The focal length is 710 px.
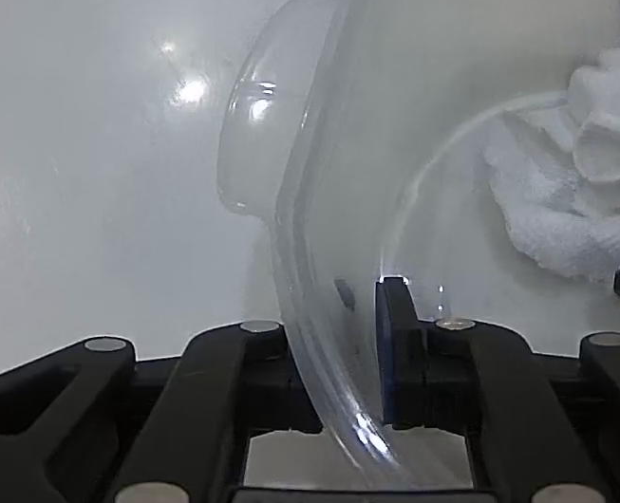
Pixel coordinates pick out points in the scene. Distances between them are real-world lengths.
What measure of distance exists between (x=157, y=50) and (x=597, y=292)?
144 millimetres

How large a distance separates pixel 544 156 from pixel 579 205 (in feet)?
0.07

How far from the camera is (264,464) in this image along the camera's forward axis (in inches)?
6.38

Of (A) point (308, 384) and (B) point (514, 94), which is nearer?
(A) point (308, 384)

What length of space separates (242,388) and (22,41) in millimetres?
169

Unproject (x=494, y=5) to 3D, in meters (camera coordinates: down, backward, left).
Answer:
(-0.061, -0.167, -0.046)

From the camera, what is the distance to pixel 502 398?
3.31 inches

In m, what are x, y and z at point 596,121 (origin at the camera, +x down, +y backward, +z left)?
(-0.027, -0.144, -0.063)

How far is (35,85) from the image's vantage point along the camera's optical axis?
0.20 metres

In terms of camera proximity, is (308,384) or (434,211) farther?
(434,211)

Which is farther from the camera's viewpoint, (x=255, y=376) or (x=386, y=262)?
(x=386, y=262)

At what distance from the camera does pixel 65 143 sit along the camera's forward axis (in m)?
0.20

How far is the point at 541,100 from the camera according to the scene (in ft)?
0.59

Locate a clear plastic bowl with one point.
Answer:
(403,26)

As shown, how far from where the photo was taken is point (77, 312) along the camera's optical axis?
17.9cm

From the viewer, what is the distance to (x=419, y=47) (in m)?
0.17

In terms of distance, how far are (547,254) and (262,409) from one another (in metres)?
0.09

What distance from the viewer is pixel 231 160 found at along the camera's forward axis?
0.626 ft
